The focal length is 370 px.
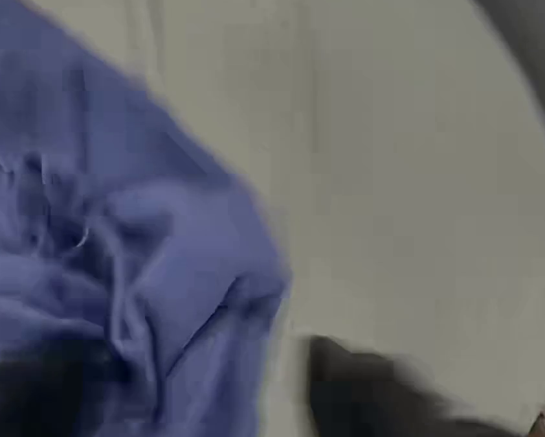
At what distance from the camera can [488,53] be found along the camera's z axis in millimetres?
519

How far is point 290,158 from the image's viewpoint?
0.22 m

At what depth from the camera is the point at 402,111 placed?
29.9cm

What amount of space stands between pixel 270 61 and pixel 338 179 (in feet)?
0.29

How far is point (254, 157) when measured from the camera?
0.20m

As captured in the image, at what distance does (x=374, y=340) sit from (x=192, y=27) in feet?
0.73

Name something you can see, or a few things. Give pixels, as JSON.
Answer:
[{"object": "shirt", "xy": [2, 179]}]

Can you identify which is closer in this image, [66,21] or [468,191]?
[66,21]

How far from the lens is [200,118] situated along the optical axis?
7.55 inches

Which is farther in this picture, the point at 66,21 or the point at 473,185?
the point at 473,185

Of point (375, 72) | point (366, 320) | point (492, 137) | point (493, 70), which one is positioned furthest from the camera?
point (493, 70)

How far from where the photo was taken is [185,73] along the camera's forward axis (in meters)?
0.20

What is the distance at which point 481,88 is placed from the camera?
43.3 cm

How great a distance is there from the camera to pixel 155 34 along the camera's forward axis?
193mm

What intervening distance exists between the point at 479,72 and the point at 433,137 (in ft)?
0.78

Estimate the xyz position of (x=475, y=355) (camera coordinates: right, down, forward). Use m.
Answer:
(0.170, 0.113, 0.269)

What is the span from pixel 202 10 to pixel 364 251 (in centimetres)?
18.9

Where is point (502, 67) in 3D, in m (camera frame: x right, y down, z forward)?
(0.416, -0.240, 0.540)
